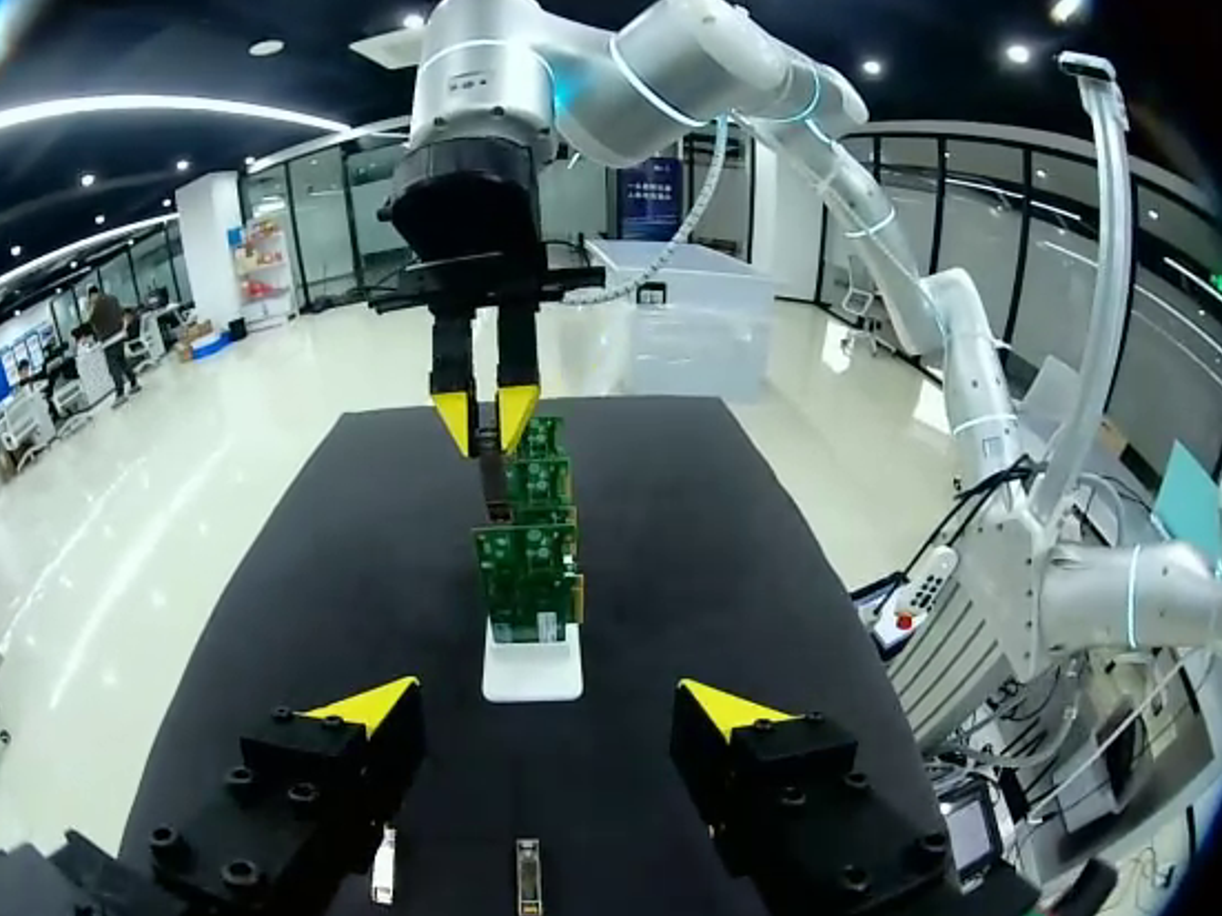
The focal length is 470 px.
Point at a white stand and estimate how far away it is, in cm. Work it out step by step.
Pixel: (520, 670)
Edges: (484, 663), (579, 663)
Size in pixels = 579 − 484 = 95 px
Actual size ≈ 7.9 cm
Depth = focal length × actual size ÷ size in pixels = 470 × 7.9 ÷ 95 = 39.1 cm
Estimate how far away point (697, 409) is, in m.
0.76
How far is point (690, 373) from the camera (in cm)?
240.7
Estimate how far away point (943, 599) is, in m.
0.54
